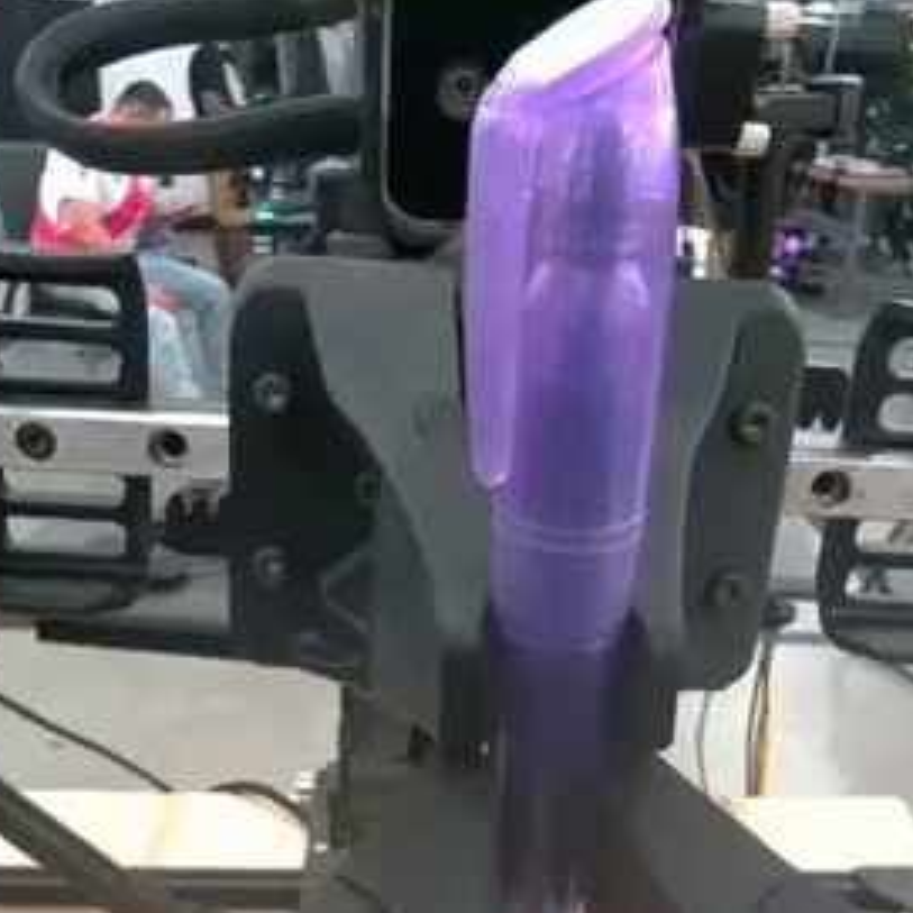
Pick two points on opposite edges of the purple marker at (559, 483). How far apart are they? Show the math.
Actual size ~ 1.4 cm
Endpoints: (481, 481), (649, 487)
Apparent size = sqrt((649 - 481)**2 + (487 - 481)**2) = 168 px
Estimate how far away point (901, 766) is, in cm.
247.8
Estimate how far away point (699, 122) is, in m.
0.174
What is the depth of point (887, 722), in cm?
266.0
